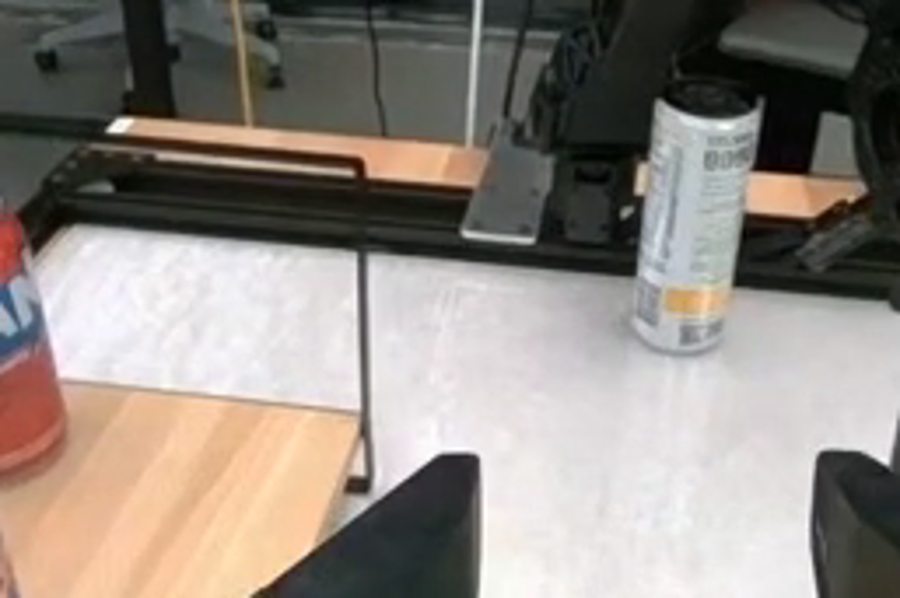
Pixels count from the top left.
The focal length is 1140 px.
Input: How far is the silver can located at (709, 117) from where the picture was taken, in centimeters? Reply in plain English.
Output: Measured from the camera, the silver can located at (709, 117) is 59.1 cm away.
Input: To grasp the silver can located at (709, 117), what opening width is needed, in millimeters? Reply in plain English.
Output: The estimated width of the silver can located at (709, 117) is 54 mm.
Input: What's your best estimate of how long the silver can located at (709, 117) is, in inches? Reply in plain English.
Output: From one end to the other, the silver can located at (709, 117) is roughly 6.1 in.
